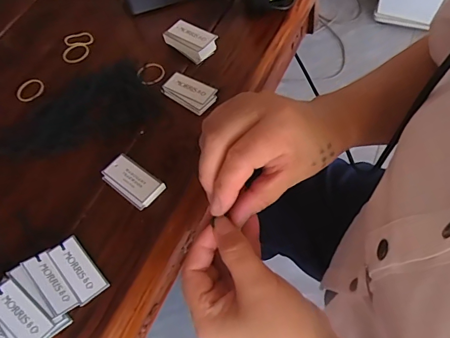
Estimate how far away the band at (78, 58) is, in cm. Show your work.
Edge pixels: (63, 60), (89, 47)
True size ≈ 3.5 cm
Size in pixels = sqrt((89 - 63)^2 + (60 - 47)^2) = 29 px
Focal length ≈ 400 px
Distance = focal length * true size / size in pixels = 400 * 3.5 / 29 = 48.3 cm
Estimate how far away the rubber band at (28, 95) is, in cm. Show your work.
Edge pixels: (16, 97), (43, 82)
True size ≈ 3.6 cm
Size in pixels = sqrt((43 - 16)^2 + (97 - 82)^2) = 31 px
Distance = focal length * true size / size in pixels = 400 * 3.6 / 31 = 46.5 cm
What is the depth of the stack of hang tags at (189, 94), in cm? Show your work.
Edge pixels: (168, 78), (212, 105)
True size ≈ 5.4 cm
Size in pixels = sqrt((212 - 168)^2 + (105 - 78)^2) = 52 px
Distance = focal length * true size / size in pixels = 400 * 5.4 / 52 = 41.5 cm
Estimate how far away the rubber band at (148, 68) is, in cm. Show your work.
Edge pixels: (137, 73), (165, 73)
True size ≈ 3.2 cm
Size in pixels = 165 - 137 = 28 px
Distance = focal length * true size / size in pixels = 400 * 3.2 / 28 = 45.7 cm
